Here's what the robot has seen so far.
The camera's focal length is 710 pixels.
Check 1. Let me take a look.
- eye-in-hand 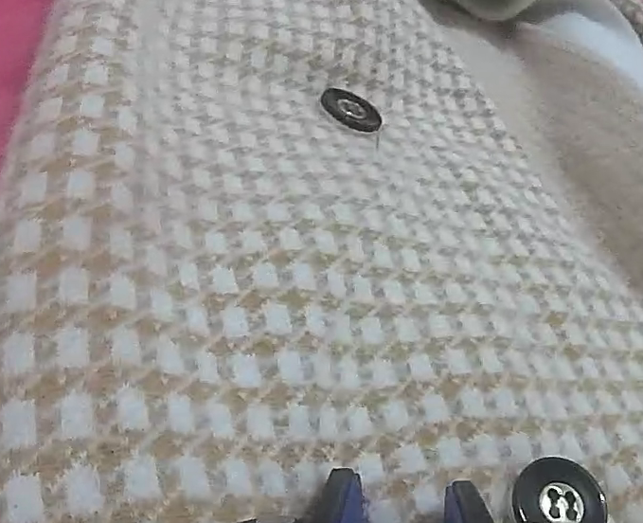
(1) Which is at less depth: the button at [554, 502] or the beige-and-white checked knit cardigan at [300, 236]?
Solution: the button
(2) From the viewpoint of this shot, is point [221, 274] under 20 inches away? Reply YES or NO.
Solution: YES
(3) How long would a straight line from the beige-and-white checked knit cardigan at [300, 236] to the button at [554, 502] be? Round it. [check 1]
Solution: 4 inches
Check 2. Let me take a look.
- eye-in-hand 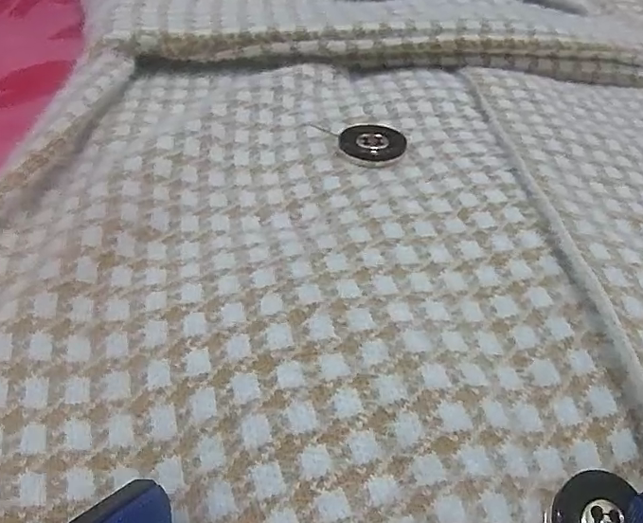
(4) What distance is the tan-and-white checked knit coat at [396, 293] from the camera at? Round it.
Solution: 8 inches
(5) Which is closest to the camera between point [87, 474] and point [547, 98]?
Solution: point [87, 474]
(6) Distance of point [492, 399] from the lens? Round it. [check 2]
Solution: 6 inches
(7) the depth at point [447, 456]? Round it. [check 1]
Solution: 6 inches
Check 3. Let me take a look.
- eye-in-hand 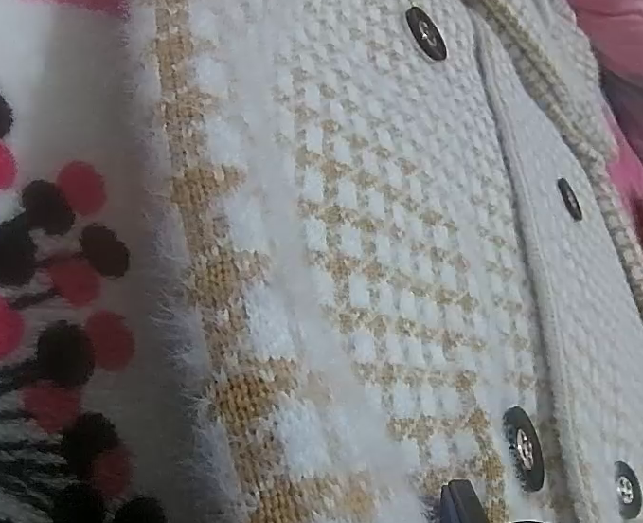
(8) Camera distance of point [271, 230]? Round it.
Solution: 4 inches
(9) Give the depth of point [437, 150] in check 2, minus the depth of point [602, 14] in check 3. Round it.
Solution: -19 inches
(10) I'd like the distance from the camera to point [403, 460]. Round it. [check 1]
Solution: 6 inches
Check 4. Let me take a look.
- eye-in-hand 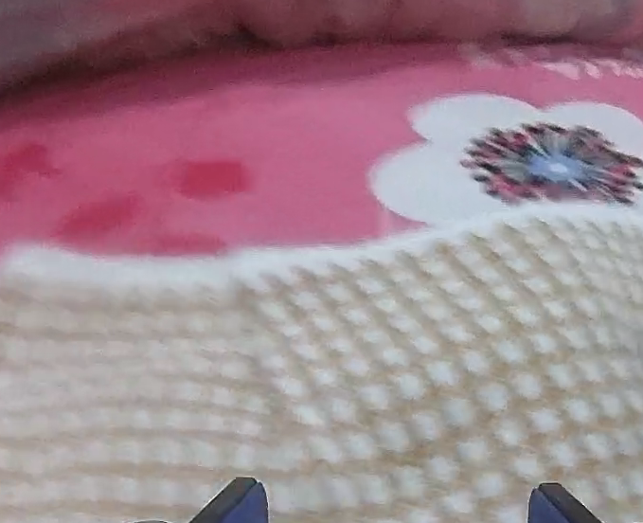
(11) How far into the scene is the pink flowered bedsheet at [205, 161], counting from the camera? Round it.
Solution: 18 inches
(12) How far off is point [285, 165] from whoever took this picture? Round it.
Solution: 18 inches
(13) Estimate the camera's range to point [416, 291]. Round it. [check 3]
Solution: 7 inches
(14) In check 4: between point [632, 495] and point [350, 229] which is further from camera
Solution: point [350, 229]
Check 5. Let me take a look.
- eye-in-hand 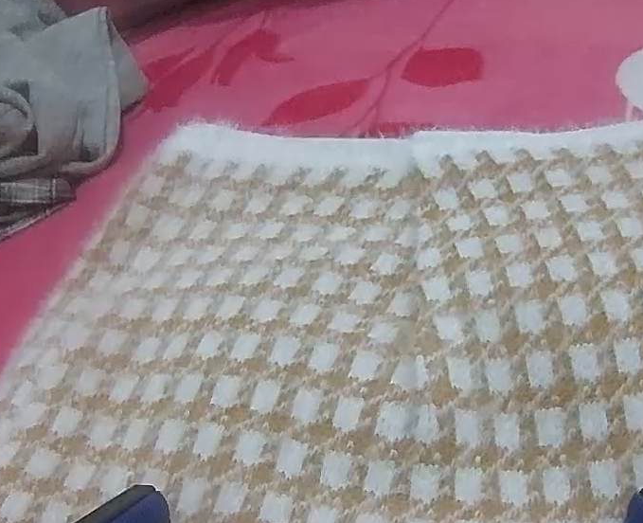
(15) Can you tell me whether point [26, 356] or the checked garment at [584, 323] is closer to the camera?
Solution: the checked garment at [584, 323]
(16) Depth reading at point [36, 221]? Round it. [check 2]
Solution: 9 inches
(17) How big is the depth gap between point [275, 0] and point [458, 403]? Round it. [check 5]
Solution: 14 inches
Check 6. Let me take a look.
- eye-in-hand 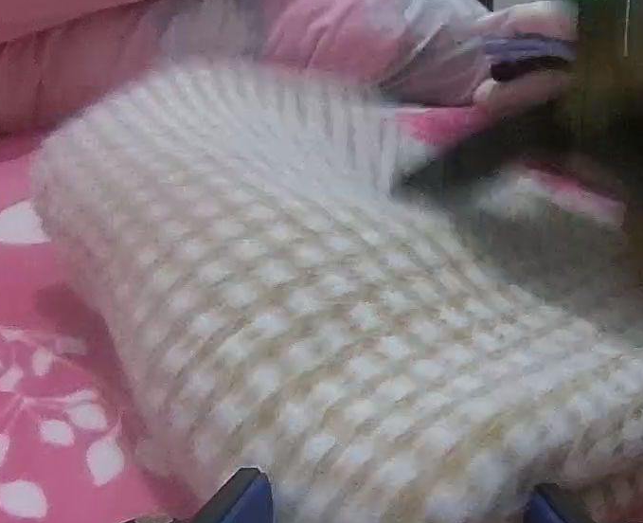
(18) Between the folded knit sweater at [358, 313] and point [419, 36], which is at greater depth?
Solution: point [419, 36]
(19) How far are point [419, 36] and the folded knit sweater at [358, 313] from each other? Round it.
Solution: 29 inches
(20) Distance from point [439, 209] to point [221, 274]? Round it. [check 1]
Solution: 4 inches
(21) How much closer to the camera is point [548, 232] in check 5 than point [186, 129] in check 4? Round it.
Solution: 12 inches
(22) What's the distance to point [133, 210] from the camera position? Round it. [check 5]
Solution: 10 inches
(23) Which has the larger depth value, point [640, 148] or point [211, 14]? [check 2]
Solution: point [211, 14]
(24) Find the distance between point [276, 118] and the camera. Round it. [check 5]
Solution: 15 inches
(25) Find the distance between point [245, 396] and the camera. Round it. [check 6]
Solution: 7 inches
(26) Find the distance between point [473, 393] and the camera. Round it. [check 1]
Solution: 7 inches
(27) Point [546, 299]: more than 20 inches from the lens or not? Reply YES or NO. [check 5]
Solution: NO
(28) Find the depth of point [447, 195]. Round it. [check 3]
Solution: 9 inches
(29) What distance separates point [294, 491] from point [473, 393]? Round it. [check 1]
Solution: 2 inches
